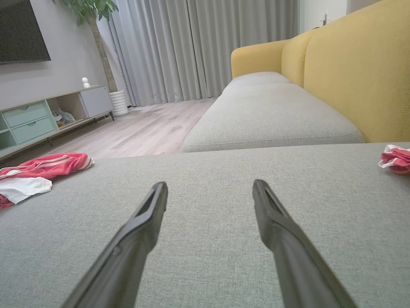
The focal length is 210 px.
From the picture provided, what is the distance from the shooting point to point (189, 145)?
68.9cm

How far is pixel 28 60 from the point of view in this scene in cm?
223.7

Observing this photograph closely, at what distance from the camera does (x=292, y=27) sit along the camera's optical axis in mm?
3238

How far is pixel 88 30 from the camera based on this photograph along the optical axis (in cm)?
319.1

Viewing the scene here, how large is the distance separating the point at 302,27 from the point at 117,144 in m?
2.824

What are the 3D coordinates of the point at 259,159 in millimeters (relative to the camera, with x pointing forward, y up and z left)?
(395, -10, -102)

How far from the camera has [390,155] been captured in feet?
0.931

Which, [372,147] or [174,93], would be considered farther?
[174,93]

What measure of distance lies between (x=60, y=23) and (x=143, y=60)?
1303mm

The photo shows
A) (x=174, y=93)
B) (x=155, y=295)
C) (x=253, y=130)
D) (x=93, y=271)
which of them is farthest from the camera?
(x=174, y=93)

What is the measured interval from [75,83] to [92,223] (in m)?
3.202

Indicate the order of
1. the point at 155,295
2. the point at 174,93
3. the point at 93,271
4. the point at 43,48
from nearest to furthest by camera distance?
the point at 93,271 < the point at 155,295 < the point at 43,48 < the point at 174,93

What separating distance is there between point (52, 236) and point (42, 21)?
127.53 inches

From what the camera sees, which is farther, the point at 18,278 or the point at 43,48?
the point at 43,48

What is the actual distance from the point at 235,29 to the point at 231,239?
3.762 metres

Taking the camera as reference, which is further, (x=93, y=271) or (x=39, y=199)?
(x=39, y=199)

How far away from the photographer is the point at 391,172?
292 millimetres

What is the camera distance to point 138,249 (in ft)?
0.236

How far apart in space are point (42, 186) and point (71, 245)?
234 millimetres

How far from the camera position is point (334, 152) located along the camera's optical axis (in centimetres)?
38.2

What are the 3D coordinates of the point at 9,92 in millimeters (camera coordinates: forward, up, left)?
(2097, 608, 1943)

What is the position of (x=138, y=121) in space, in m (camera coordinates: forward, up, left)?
(2.817, 0.418, 0.864)

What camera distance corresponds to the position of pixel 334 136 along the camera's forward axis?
0.584m
